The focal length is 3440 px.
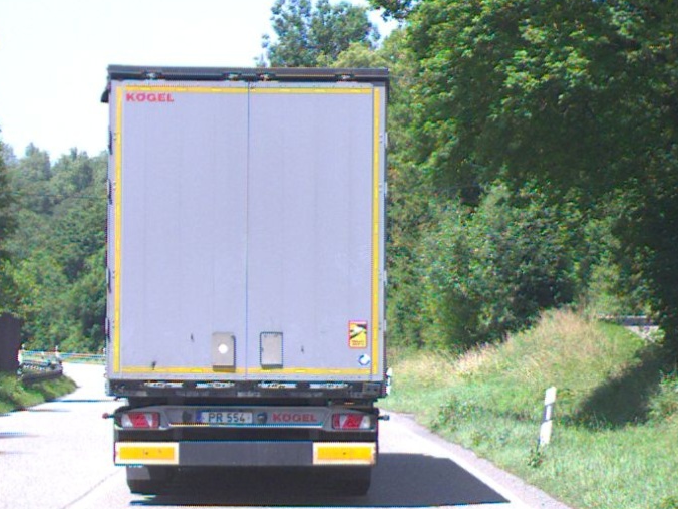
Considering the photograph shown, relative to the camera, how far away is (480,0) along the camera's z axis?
56.5 metres

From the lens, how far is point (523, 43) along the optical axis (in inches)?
2208

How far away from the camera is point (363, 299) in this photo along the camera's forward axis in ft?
99.9

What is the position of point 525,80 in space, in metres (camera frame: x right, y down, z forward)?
(3.10, -2.88, 57.44)

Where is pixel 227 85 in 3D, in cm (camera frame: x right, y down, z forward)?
(-99, -148, 3051)

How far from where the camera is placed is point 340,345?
30417 millimetres

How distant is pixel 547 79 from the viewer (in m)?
55.6

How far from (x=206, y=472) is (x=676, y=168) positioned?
3422cm

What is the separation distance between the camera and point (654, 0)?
55422 millimetres

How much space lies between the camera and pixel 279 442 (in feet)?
110

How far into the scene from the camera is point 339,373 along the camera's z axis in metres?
30.6

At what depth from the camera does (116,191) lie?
30.2 meters

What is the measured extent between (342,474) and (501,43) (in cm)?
2562

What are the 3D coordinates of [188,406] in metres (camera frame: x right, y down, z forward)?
(-1.37, 1.37, 31.31)
